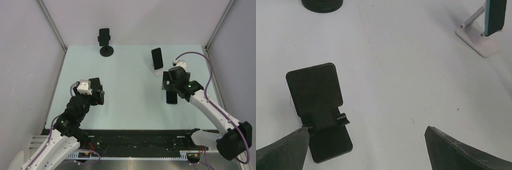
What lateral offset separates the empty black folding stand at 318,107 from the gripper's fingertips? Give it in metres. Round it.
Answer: Left 0.07 metres
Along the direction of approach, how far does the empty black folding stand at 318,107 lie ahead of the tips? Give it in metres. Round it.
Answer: About 0.10 metres
